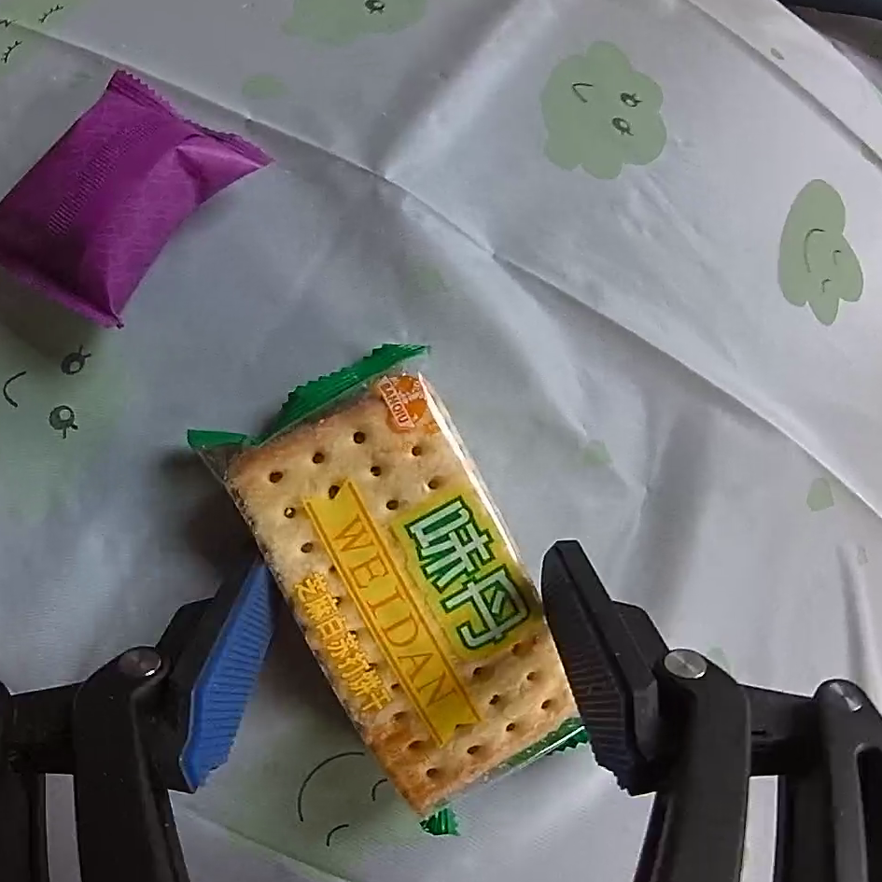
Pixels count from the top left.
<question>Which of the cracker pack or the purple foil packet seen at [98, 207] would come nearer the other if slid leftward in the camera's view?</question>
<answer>the cracker pack</answer>
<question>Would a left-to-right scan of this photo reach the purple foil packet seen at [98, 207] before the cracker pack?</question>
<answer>yes</answer>
